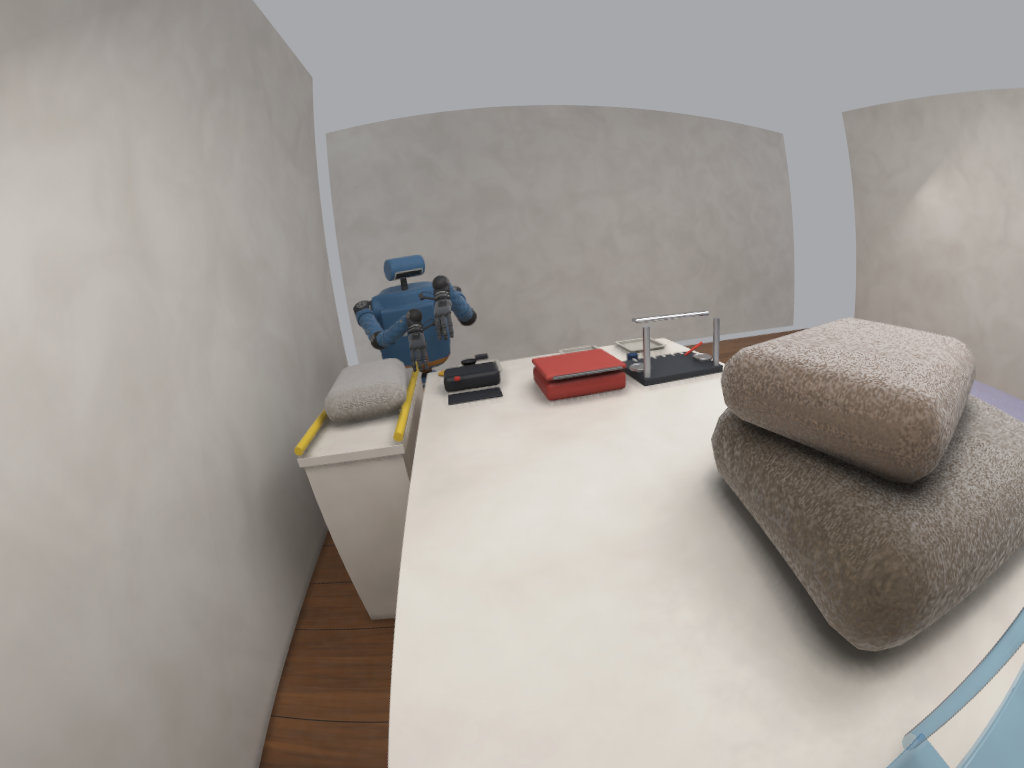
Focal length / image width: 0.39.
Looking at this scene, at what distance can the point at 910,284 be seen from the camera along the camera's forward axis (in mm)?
2595

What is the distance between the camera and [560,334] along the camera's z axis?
14.543 feet

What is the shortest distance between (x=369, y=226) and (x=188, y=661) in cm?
398.5

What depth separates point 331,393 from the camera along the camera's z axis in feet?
4.162

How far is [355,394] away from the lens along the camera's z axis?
4.144 ft

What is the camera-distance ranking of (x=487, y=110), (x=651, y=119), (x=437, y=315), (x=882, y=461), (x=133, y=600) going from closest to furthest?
(x=882, y=461) → (x=133, y=600) → (x=437, y=315) → (x=487, y=110) → (x=651, y=119)

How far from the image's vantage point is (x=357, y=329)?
13.325 ft

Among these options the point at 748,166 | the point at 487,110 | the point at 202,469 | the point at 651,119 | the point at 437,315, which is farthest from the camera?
the point at 748,166

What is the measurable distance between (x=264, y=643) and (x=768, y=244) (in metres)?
6.291

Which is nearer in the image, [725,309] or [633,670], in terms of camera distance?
[633,670]

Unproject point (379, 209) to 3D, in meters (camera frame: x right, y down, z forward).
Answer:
(-1.376, -1.812, 3.719)

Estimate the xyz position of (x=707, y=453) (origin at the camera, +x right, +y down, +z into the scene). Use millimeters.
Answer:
(430, 153, 797)

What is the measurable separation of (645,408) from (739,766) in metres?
0.920

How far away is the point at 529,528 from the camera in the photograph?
657 mm

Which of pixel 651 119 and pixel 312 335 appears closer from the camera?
pixel 312 335

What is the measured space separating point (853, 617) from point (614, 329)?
442.4 cm

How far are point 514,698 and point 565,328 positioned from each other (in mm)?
4226

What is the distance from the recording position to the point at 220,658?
2.452 feet

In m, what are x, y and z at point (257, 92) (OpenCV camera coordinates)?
(-1.282, -1.469, 1.337)

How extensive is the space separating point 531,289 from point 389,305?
2429 mm

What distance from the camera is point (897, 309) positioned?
2.841 meters

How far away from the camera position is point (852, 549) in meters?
0.293

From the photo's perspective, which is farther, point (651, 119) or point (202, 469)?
point (651, 119)
